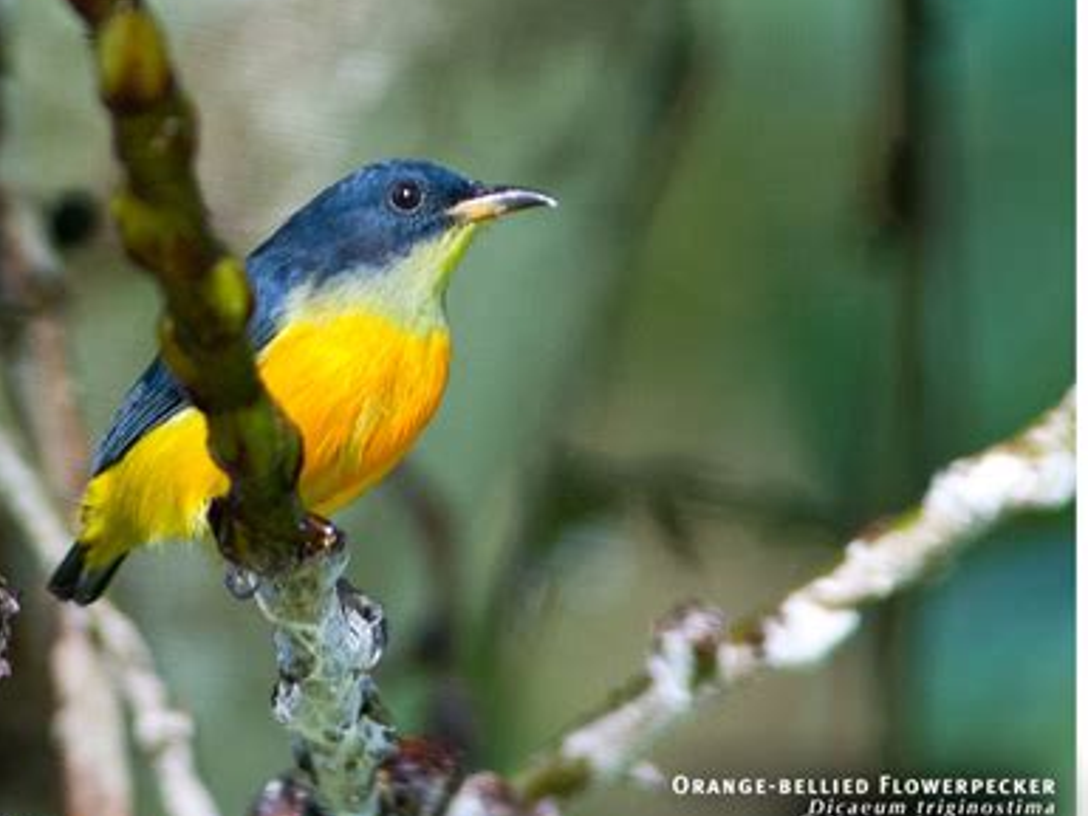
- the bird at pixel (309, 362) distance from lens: 425 millimeters.
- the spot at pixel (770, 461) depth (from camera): 504 millimeters.
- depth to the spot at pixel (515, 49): 517 millimeters.
